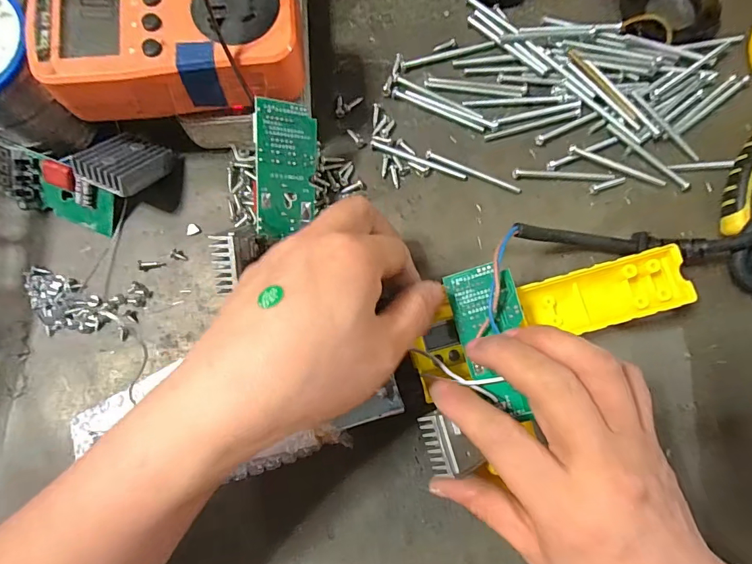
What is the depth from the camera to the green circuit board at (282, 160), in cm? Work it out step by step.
Edges: (274, 99), (278, 240)
Actual span across the line of sight ≈ 7.7 cm
Apparent span = √((278 − 274)² + (240 − 99)²) = 141 px
Focal length ≈ 420 px
Depth = focal length × actual span ÷ apparent span = 420 × 7.7 ÷ 141 = 22.9 cm
